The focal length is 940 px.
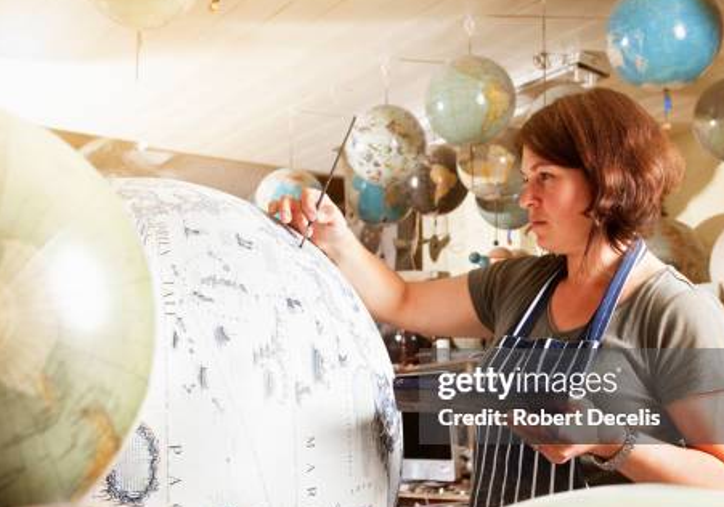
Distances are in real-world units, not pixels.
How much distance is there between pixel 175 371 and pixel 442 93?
9.63 feet

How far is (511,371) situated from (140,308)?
3.03 feet

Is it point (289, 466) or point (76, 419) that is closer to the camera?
point (76, 419)

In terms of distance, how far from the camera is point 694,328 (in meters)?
1.23

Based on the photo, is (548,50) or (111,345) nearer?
(111,345)

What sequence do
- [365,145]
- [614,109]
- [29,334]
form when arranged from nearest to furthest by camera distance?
[29,334] → [614,109] → [365,145]

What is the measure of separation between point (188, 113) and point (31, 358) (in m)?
5.28

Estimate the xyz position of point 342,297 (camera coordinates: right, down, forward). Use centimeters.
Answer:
(-2, 5, 98)

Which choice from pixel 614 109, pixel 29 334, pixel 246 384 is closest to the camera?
pixel 29 334

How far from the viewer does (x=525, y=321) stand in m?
1.48

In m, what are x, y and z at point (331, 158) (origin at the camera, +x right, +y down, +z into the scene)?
(-0.22, -0.68, 6.69)

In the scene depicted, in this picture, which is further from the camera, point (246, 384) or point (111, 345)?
point (246, 384)

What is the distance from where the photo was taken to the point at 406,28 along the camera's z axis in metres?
4.38

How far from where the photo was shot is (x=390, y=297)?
147 centimetres

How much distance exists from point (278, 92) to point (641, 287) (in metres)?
4.16

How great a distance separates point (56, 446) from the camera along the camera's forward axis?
1.71 ft

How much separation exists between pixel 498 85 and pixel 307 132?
269 cm

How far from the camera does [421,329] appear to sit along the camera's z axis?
5.25 ft

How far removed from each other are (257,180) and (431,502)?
3315 millimetres

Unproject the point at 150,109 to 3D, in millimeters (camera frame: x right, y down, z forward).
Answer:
(-1257, -852, 5563)

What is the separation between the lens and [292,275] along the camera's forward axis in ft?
2.97

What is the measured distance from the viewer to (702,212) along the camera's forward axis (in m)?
5.29

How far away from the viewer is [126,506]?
0.75 m
